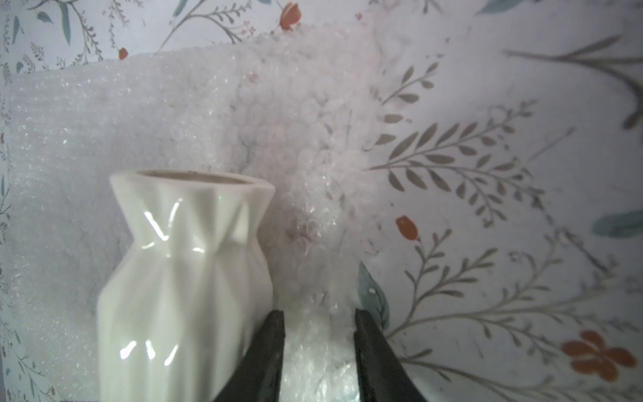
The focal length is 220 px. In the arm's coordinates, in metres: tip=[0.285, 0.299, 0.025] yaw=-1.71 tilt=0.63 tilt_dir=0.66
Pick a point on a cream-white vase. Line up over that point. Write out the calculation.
Cream-white vase: pixel (186, 296)
Going straight down, the gripper lands at: (330, 313)
Offset right in the picture: about -0.032 m
Offset up in the picture: about 0.020 m
Picture right, in the arm's axes = (cos(yaw), sin(yaw)) = (cos(-1.71), sin(-1.71)) = (-0.139, -0.990)
Picture up, in the arm's axes = (-sin(yaw), cos(yaw)) = (0.990, -0.139)
Move = offset right * picture right + offset up * picture up = -0.032 * (-0.139, -0.990) + 0.020 * (0.990, -0.139) = (0.024, 0.029) m
Target = tip + move = (0.285, 0.299) + (0.024, 0.029) = (0.309, 0.328) m
Length of the move = sqrt(0.024^2 + 0.029^2) = 0.038 m
Lined up before moving (within 0.02 m)? 0.038 >= 0.02, so no
